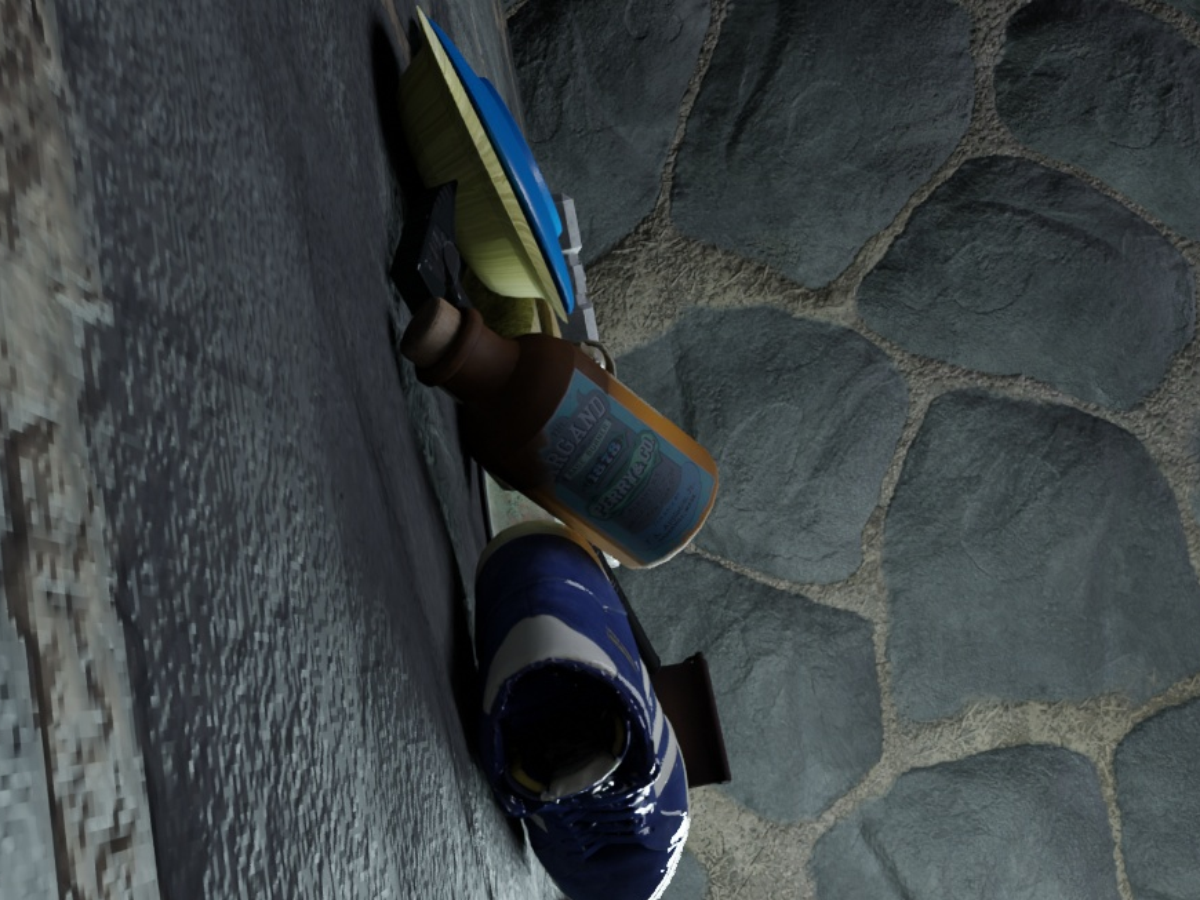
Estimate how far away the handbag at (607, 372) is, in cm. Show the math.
Opposite edges: (595, 338), (602, 553)
Physical span ≈ 15.6 cm
Span in pixels = √((602 - 595)² + (553 - 338)²) = 215 px
Focal length ≈ 1270 px
Depth = focal length · physical span / span in pixels = 1270 · 15.6 / 215 = 92.1 cm
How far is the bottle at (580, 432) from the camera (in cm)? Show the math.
Opposite edges: (416, 312), (690, 542)
Physical span ≈ 16.1 cm
Span in pixels = √((690 - 416)² + (542 - 312)²) = 358 px
Depth = focal length · physical span / span in pixels = 1270 · 16.1 / 358 = 57.1 cm
